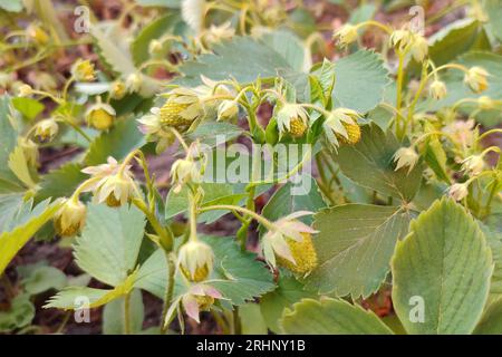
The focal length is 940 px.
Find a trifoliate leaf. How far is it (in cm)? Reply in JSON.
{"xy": [442, 272], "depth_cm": 29.8}
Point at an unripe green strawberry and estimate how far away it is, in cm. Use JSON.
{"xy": [300, 256], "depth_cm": 31.3}
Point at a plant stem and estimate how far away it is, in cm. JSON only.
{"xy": [399, 95], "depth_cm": 37.5}
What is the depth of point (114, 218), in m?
0.380
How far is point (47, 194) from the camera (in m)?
0.402
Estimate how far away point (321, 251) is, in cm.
33.5
